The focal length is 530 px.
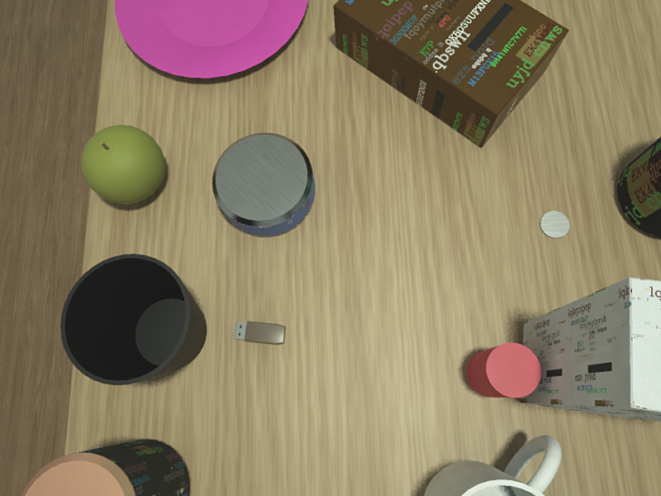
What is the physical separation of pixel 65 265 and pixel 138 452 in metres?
0.93

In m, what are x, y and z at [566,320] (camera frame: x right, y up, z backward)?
(0.151, -0.046, -0.340)

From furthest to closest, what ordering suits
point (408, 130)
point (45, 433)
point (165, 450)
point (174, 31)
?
point (45, 433), point (174, 31), point (408, 130), point (165, 450)

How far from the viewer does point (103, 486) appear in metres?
0.31

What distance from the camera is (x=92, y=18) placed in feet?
4.40

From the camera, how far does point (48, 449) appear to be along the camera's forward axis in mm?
1066

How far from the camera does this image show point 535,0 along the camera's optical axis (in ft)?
1.69

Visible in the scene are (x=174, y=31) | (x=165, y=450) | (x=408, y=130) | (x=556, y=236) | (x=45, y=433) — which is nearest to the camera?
(x=165, y=450)

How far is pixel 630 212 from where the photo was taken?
43.8 cm

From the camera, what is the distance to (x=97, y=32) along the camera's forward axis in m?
1.33

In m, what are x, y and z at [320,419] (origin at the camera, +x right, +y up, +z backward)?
(-0.008, -0.136, -0.420)

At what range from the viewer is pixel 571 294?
437mm

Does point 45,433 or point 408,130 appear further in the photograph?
point 45,433

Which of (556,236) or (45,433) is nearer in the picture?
(556,236)

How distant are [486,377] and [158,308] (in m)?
0.27

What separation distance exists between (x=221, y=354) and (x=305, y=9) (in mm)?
330

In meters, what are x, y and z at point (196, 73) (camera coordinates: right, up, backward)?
(-0.125, 0.162, -0.495)

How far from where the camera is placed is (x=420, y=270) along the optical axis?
448mm

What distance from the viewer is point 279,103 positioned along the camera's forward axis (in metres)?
0.50

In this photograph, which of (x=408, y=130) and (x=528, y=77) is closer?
(x=528, y=77)

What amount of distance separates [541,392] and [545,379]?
0.038 ft

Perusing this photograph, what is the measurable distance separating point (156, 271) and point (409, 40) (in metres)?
0.28

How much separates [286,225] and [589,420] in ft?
0.93
